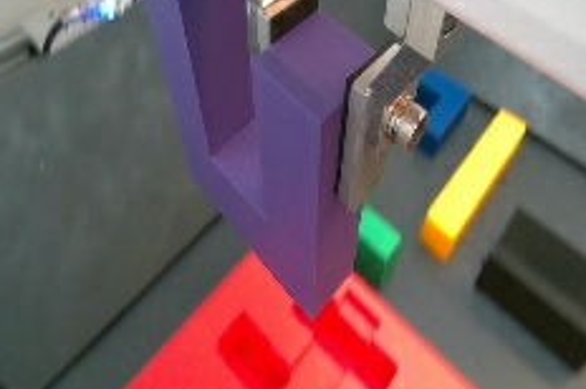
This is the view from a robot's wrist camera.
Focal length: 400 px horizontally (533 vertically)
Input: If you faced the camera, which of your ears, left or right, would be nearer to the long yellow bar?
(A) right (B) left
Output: B
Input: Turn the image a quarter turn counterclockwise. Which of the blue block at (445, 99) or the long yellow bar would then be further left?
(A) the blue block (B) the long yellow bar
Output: A
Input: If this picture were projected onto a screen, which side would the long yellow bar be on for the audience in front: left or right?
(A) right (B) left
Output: A
